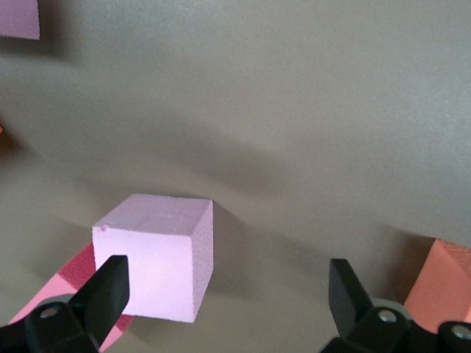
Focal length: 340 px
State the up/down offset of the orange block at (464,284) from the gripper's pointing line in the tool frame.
2.2 cm down
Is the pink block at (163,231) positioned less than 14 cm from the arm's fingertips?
yes
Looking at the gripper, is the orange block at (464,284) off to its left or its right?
right
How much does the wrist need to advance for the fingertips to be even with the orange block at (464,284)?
3.5 cm
